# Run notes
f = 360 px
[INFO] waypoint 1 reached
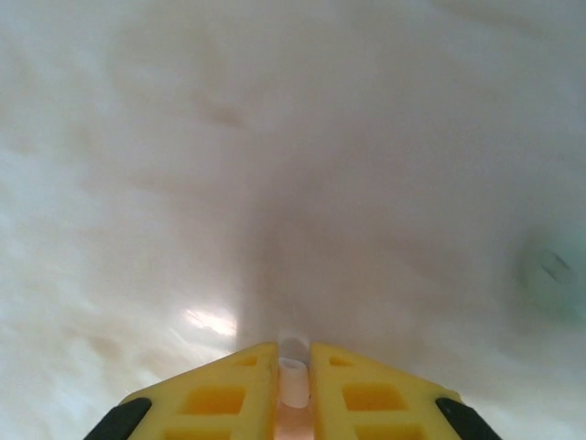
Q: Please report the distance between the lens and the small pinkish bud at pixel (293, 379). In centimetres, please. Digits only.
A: 10
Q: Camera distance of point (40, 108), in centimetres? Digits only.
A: 9
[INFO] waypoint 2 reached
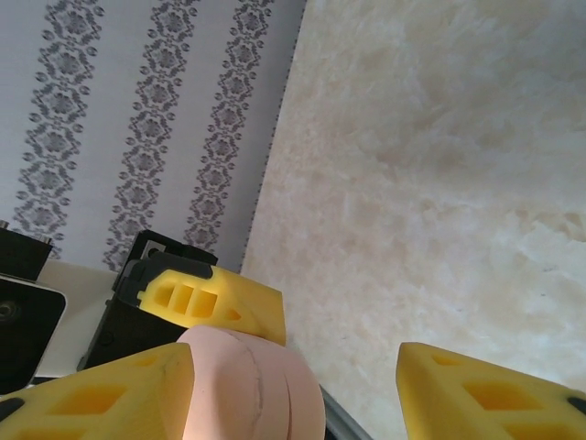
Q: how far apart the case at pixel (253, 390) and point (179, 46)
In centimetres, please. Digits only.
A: 66
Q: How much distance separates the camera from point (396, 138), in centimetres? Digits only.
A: 43
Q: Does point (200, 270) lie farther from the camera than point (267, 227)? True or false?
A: false
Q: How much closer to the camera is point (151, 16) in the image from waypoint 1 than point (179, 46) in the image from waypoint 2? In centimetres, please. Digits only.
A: 54
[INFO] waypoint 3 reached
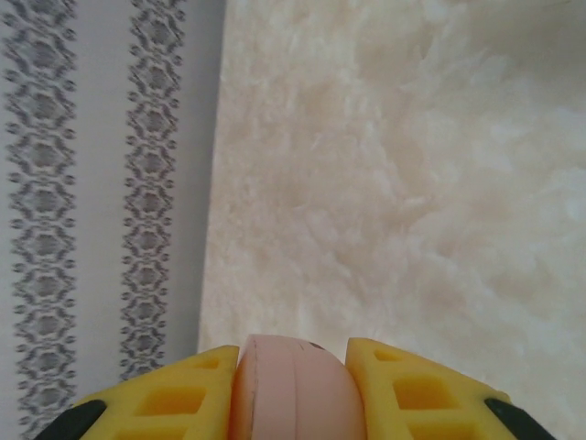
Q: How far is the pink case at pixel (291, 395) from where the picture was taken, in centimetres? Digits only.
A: 8
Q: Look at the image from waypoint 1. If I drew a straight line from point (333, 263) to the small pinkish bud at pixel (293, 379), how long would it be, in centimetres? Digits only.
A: 3
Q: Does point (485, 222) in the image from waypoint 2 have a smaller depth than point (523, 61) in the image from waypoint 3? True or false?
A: false
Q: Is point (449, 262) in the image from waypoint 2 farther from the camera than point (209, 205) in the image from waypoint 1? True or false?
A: true
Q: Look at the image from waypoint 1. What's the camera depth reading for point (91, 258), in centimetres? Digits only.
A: 10
